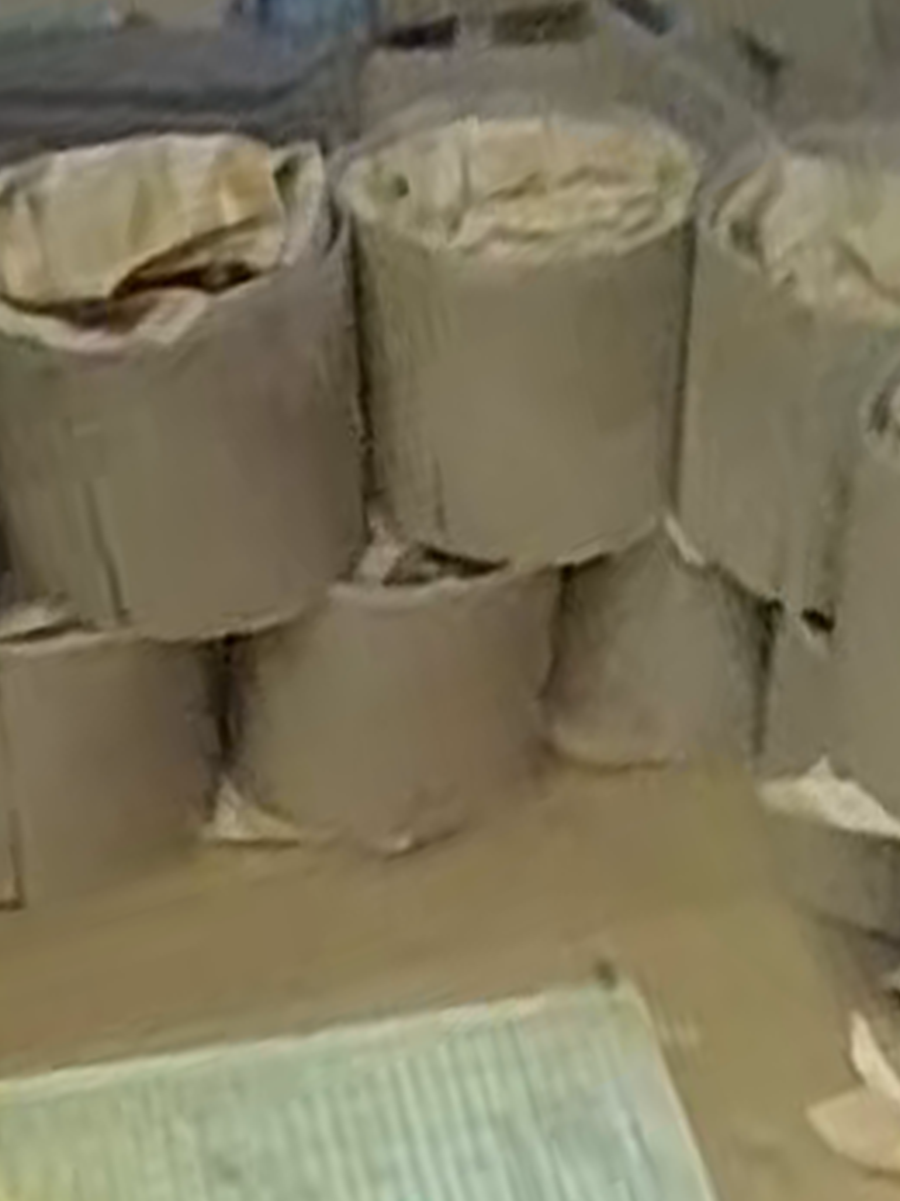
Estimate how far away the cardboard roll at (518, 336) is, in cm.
64.4
